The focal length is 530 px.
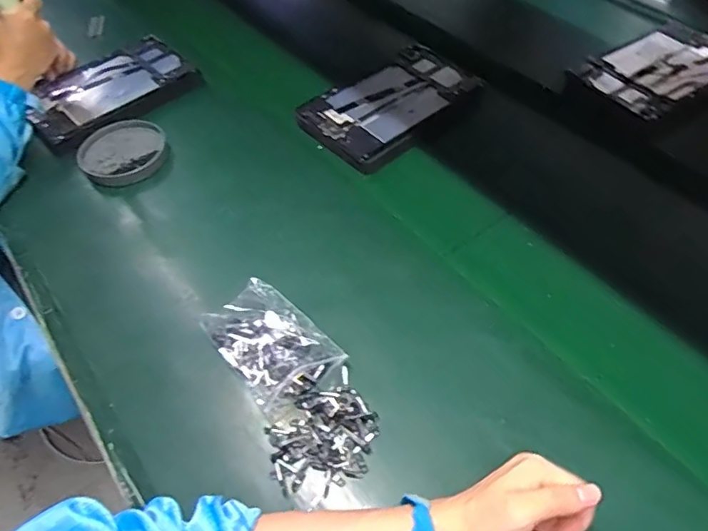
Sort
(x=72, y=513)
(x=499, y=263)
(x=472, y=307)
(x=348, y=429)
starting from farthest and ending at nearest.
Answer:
(x=499, y=263) → (x=472, y=307) → (x=348, y=429) → (x=72, y=513)

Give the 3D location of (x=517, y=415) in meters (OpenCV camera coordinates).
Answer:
(0.149, 0.137, 0.478)

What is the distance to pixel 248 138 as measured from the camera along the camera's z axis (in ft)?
2.378

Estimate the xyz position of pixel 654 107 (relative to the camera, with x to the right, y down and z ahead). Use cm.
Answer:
(41.2, -21.7, 72.1)

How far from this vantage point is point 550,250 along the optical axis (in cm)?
60.7

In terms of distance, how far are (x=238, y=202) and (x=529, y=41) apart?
1.234m

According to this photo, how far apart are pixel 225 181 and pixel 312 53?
114.7cm

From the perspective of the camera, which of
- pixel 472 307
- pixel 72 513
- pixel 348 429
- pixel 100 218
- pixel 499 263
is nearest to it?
pixel 72 513

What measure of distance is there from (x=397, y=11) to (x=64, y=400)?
1451 millimetres

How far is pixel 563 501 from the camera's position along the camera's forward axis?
0.358 m

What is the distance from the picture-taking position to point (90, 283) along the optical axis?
0.612 metres

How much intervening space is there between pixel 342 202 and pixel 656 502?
1.478 feet

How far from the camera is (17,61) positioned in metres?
0.733

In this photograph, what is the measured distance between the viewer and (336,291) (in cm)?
59.4

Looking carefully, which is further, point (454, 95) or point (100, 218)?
point (454, 95)

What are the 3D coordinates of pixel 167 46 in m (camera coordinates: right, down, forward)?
(-0.297, -0.349, 0.836)

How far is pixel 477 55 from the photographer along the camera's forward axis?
178.0 cm

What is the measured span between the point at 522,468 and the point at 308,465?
0.181 metres

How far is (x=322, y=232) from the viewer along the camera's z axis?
644 millimetres

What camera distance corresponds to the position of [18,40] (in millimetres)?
733

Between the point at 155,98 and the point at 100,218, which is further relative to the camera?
the point at 155,98

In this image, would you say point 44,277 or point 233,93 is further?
point 233,93

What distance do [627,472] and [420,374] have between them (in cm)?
19.8
